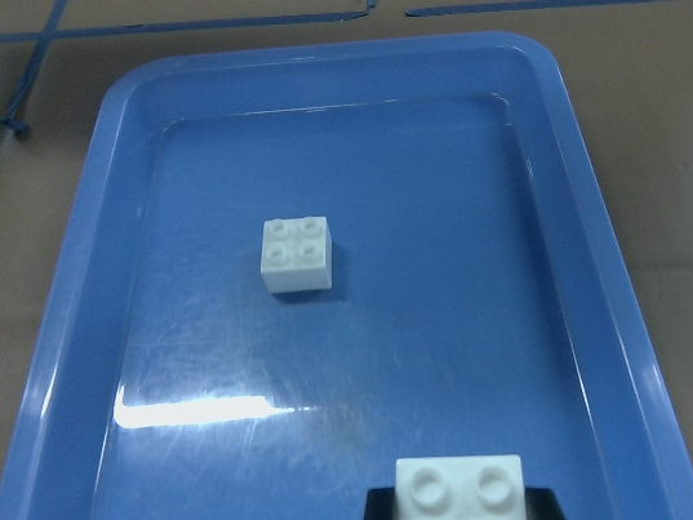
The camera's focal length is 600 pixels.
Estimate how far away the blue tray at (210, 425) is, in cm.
25.9
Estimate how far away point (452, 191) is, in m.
0.34
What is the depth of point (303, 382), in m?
0.28
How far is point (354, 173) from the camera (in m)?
0.34
